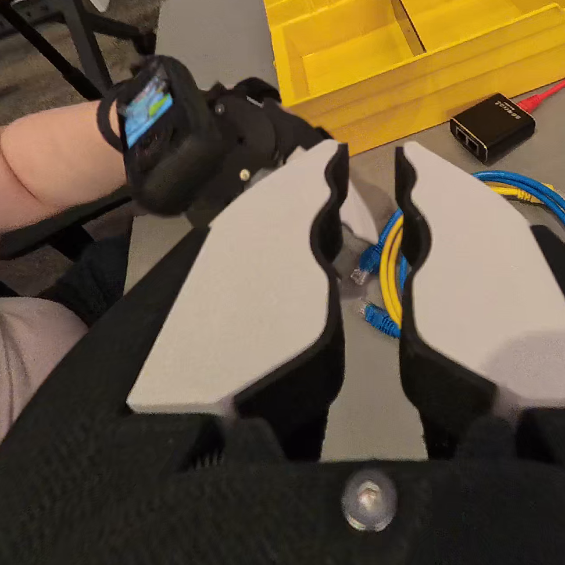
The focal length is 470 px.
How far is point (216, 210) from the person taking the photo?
0.29m

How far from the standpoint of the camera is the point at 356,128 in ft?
1.36

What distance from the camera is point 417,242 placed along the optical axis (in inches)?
3.77

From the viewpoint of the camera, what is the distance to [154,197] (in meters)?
0.21

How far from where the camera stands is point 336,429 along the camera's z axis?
1.194 ft

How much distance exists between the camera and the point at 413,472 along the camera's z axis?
5.7 centimetres

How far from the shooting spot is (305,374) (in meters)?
0.07
